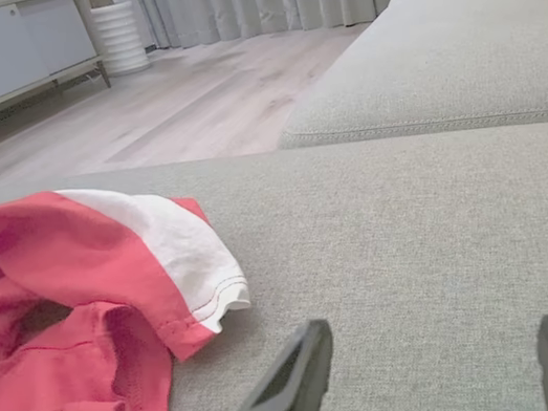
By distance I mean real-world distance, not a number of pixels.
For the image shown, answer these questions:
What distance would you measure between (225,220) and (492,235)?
0.168m

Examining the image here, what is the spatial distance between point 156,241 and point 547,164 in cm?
23.7

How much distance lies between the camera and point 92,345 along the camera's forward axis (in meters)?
0.232

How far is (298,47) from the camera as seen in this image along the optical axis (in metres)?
3.291

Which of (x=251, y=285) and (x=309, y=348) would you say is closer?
(x=309, y=348)

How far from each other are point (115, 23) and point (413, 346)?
3578 millimetres

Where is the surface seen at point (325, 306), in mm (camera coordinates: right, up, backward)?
(22, -46, -238)

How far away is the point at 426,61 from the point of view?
71.4 cm

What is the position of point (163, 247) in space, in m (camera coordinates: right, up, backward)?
(-0.047, -0.020, -0.252)

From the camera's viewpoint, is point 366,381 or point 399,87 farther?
point 399,87

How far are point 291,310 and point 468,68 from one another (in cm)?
52.5

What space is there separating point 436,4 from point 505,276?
1070 millimetres

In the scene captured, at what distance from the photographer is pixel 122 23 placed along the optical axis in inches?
138.64

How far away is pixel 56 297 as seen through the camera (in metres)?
0.258

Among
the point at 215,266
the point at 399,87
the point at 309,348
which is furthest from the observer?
the point at 399,87

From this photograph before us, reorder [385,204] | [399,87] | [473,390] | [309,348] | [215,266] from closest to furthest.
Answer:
1. [309,348]
2. [473,390]
3. [215,266]
4. [385,204]
5. [399,87]

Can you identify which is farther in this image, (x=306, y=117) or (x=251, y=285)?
(x=306, y=117)

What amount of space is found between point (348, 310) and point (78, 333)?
113 millimetres

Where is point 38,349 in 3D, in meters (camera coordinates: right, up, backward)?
(-0.104, -0.066, -0.262)

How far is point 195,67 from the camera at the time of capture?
3328 mm

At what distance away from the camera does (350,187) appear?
1.140ft

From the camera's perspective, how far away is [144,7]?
13.717 ft

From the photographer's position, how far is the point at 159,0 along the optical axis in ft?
13.572
